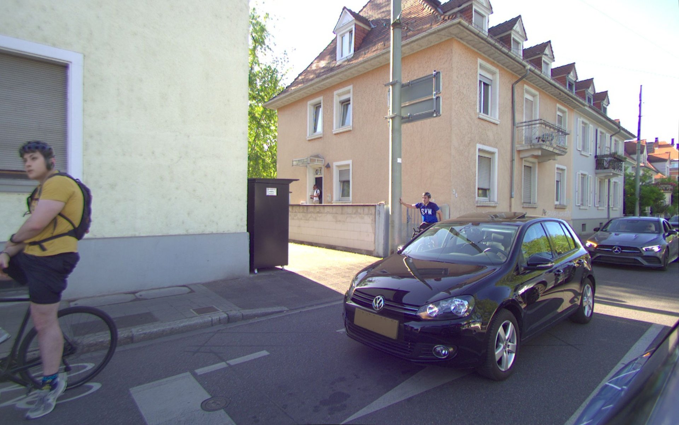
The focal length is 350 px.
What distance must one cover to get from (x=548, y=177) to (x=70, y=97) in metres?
19.3

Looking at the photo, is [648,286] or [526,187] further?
[526,187]

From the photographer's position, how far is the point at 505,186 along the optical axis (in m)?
14.7

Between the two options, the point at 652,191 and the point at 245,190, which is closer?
the point at 245,190

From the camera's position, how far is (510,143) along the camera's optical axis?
588 inches

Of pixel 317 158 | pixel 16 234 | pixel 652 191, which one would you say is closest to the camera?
pixel 16 234

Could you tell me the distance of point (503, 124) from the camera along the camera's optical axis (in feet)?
47.4

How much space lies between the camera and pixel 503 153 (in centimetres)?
1451

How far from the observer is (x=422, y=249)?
4.62 meters

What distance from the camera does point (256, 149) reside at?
2833 centimetres

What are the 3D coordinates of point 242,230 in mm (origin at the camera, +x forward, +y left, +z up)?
(7164, 1888, -430)

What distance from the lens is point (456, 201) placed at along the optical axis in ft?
40.3

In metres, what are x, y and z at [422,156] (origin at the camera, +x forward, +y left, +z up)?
(13.06, -3.24, 1.84)

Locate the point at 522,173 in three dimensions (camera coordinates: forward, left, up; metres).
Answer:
(15.75, -8.39, 1.50)

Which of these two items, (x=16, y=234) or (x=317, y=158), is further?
(x=317, y=158)

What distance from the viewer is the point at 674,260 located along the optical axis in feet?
34.9

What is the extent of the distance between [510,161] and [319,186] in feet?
32.8

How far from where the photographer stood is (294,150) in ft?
64.3

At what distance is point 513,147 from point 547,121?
1.71 metres

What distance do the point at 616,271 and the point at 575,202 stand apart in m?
13.6

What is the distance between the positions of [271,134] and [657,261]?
26.2 meters

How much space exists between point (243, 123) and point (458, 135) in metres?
8.12

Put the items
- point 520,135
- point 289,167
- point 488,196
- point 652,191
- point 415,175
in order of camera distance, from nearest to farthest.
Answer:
1. point 415,175
2. point 488,196
3. point 520,135
4. point 289,167
5. point 652,191
